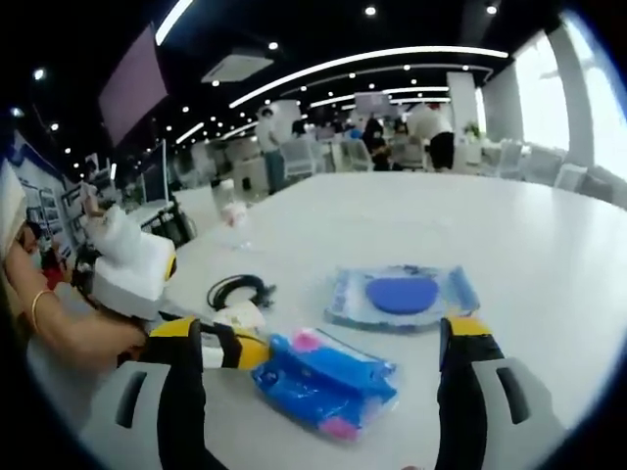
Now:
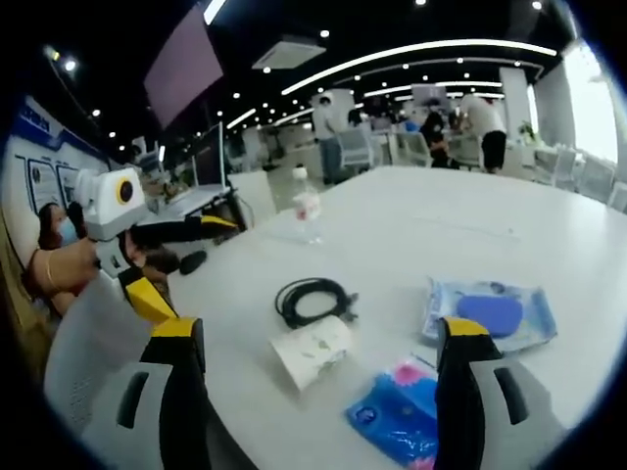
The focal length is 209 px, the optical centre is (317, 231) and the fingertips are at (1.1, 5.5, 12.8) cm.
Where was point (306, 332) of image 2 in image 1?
[221, 311]
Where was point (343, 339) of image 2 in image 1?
[255, 317]
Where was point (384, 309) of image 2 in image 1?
[297, 296]
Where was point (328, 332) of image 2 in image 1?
[240, 310]
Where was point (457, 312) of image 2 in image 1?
[366, 294]
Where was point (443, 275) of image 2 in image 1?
[356, 263]
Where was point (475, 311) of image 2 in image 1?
[383, 291]
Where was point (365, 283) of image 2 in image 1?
[285, 275]
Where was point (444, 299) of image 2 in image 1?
[351, 282]
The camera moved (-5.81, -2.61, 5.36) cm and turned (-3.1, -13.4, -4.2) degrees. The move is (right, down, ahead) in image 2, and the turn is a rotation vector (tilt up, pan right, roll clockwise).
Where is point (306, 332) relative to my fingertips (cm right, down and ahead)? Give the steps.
In image 1: (221, 311)
Lens distortion: large, but it has little effect on this depth
Corrected for the turn = (221, 311) rotated by (3.1, 13.4, 4.2) degrees = (272, 288)
Parallax in y = 288 - 332 = -44 px
Pixels from centre = 288 - 231 = 57 px
Depth = (focal length × move down - pixels from centre × move ahead) / parallax = (209 × (-2.61) - 57 × 5.36) / (-44) = (-545.49 - 305.52) / (-44) = -851.01 / (-44) = 19.3 cm
Right of the camera ≈ -1.2 cm
Down from the camera ≈ 10.3 cm
Offset = (right, down, depth) - fingertips = (-1.2, 10.3, 19.3) - (1.1, 5.5, 12.8) = (-2.3, 4.8, 6.5) cm
Between the fingers? no
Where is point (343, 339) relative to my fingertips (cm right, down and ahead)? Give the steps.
In image 1: (255, 317)
Lens distortion: too large to triangulate
Estimated depth ≈ 20.0 cm
Right of the camera ≈ 2.7 cm
Down from the camera ≈ 11.6 cm
Offset = (right, down, depth) - fingertips = (2.7, 11.6, 20.0) - (1.1, 5.5, 12.8) = (1.6, 6.1, 7.2) cm
Between the fingers? no
